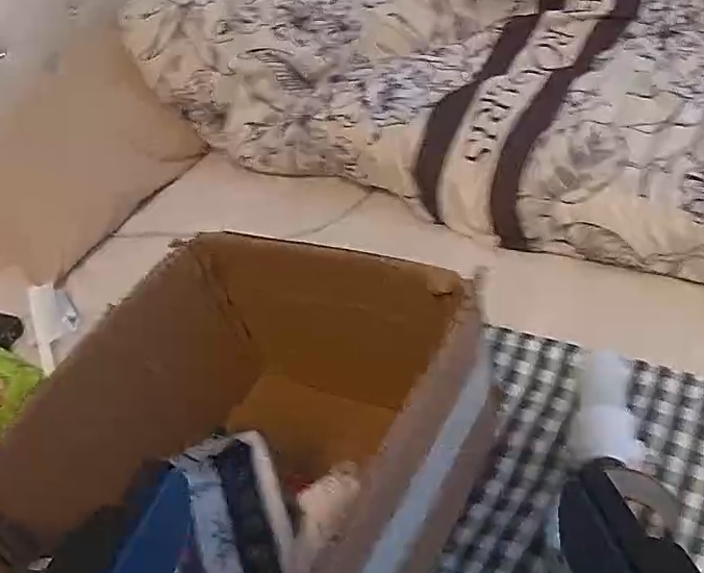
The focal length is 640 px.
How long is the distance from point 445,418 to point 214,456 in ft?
0.457

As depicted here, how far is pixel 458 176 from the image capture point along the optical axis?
608 millimetres

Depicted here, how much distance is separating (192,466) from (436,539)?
14.6 cm

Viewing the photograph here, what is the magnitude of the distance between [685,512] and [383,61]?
62.1cm

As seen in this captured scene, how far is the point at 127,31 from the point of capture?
893 millimetres

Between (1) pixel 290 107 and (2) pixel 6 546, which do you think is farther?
(1) pixel 290 107

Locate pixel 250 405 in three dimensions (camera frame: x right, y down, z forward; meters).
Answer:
(-0.083, 0.096, 0.512)

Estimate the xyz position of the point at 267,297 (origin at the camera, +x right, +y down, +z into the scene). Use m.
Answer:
(-0.061, 0.008, 0.457)

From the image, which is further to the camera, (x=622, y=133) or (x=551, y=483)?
(x=622, y=133)

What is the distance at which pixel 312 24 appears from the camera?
0.793 m

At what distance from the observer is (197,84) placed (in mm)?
834

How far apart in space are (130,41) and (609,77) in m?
0.682

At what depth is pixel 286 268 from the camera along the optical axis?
0.420 metres

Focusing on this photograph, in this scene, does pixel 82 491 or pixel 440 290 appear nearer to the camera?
pixel 440 290

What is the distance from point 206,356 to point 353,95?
35.3cm

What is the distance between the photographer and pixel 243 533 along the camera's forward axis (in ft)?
1.129

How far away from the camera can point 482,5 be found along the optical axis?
2.429 ft

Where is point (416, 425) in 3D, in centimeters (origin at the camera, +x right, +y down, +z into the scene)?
(2.9, 6.4, 28.9)

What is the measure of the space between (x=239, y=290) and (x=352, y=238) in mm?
234

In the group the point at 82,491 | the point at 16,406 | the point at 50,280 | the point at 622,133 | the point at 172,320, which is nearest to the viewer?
the point at 82,491

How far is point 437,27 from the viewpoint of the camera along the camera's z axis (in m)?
0.764

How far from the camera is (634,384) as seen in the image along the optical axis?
1.380 ft

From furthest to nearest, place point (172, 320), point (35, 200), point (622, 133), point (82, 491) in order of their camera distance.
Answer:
1. point (35, 200)
2. point (622, 133)
3. point (172, 320)
4. point (82, 491)
